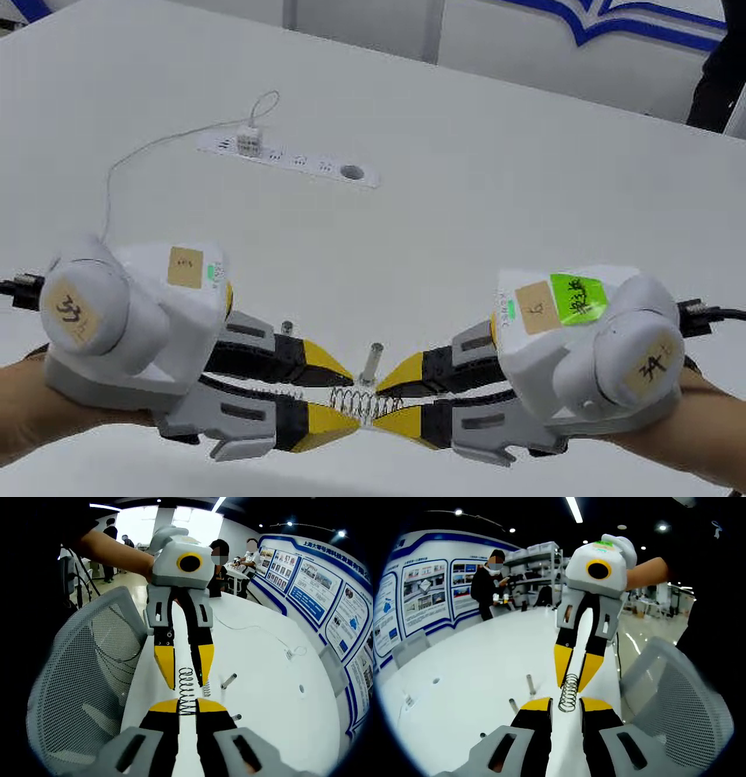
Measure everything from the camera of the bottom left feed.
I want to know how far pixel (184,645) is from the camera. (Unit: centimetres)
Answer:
35.7cm
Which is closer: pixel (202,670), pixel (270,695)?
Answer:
Pixel (202,670)
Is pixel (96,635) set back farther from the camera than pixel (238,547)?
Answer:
No
